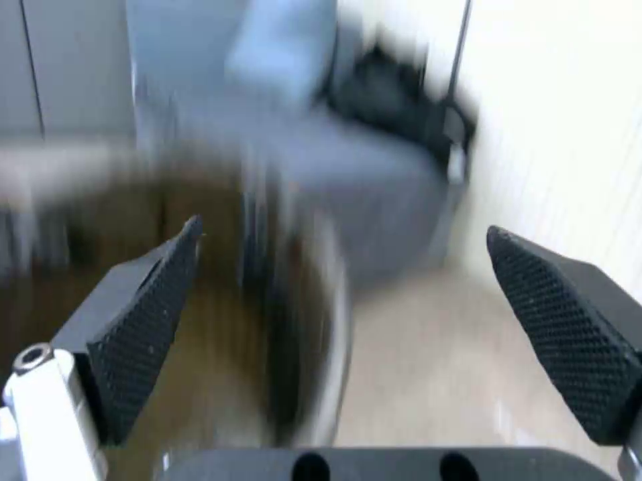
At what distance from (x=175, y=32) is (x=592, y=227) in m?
1.697

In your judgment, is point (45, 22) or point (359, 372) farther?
point (45, 22)

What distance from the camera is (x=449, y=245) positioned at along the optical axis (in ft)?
3.739

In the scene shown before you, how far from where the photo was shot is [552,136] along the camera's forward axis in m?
0.863

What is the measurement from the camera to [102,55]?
1.568 meters

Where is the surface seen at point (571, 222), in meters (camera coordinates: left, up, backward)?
(-0.658, 0.035, -0.852)

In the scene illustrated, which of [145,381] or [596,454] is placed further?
[596,454]

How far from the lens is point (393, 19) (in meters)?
1.197

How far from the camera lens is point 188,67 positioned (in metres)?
1.582

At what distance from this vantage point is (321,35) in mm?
1213

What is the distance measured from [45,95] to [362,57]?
1.450 meters

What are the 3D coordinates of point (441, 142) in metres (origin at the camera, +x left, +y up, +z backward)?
(-0.337, 0.204, -0.914)

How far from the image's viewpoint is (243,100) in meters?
1.201

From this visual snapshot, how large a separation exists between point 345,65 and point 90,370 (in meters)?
1.360

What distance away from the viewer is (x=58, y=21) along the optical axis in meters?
1.451

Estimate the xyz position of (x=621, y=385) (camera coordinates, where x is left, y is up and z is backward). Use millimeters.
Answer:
(-63, -23, -68)

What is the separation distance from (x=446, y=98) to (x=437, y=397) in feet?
2.232

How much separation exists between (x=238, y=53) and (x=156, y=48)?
0.377 m

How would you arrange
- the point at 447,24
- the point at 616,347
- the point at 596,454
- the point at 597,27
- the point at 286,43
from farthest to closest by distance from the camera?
the point at 286,43 → the point at 447,24 → the point at 597,27 → the point at 596,454 → the point at 616,347

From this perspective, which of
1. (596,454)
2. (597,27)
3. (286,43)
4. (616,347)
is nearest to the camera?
(616,347)

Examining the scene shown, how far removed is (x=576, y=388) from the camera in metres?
0.082

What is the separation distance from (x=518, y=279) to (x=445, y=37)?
1.126 meters

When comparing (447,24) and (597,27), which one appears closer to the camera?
(597,27)
